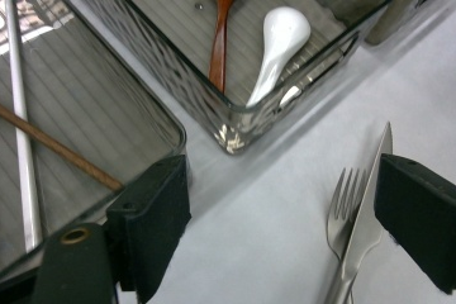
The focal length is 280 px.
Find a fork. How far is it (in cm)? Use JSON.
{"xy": [345, 203], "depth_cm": 20.8}
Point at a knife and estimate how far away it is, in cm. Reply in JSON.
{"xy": [367, 229], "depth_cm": 20.2}
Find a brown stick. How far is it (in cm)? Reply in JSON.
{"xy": [4, 113], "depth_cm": 17.9}
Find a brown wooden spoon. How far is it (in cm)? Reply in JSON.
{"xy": [217, 69], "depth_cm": 22.1}
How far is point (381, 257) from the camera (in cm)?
20.3
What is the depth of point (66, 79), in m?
0.208
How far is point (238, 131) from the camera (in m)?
0.162
